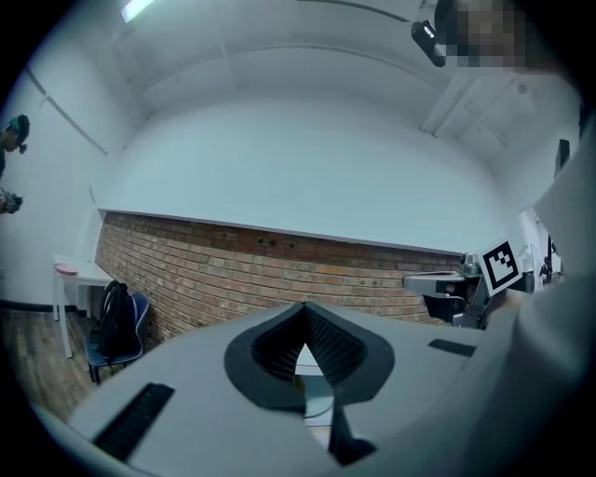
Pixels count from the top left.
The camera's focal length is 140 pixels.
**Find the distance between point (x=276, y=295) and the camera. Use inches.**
Approx. 30.4 in.

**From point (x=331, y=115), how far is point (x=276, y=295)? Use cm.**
Approx. 146.3 cm.

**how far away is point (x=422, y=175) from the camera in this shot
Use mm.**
Approx. 863 mm.

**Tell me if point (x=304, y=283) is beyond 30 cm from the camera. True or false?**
True.

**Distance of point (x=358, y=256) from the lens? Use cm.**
Approx. 83.9 cm.

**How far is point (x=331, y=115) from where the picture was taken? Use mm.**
Approx. 981 mm.

